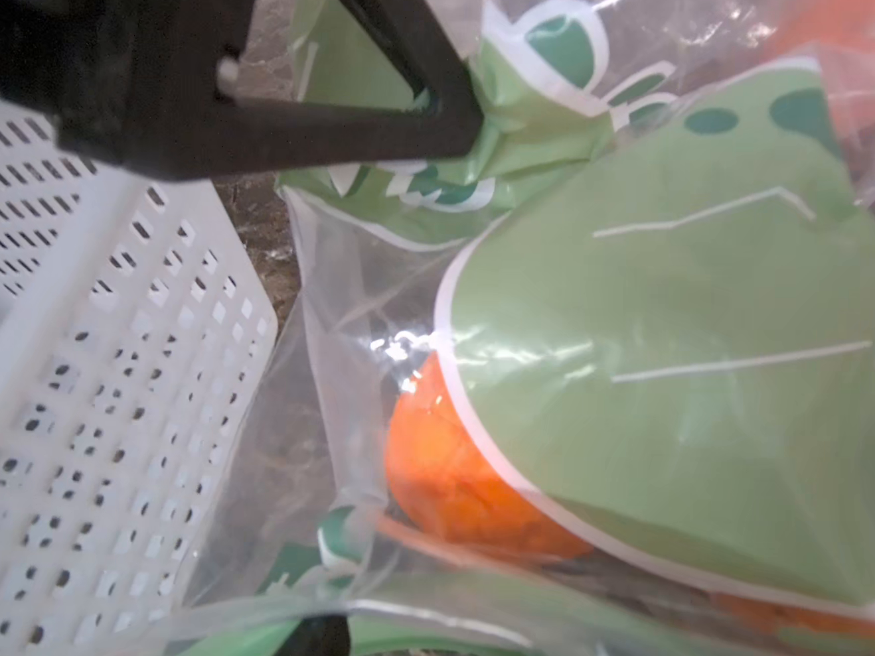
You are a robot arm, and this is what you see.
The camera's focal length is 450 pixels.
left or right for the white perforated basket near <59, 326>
Left.
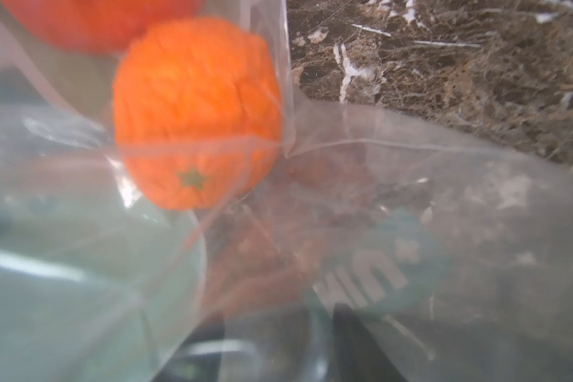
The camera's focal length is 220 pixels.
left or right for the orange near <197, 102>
Left.
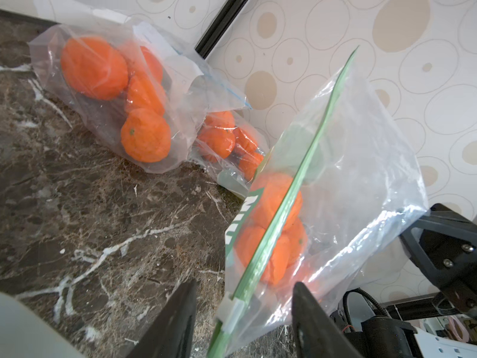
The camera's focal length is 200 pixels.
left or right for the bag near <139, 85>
Left.
